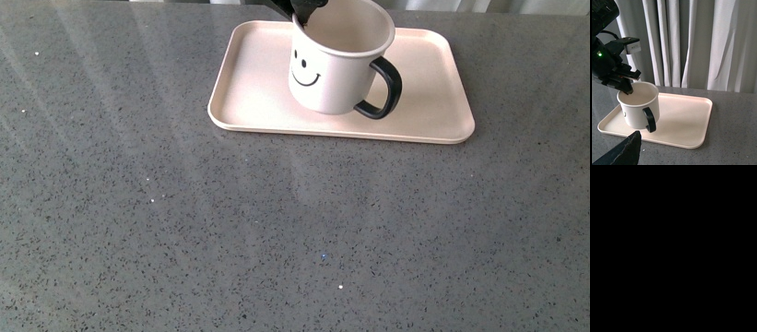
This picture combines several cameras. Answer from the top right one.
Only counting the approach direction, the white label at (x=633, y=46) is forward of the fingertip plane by 28.9 cm.
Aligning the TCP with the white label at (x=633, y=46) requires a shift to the left.
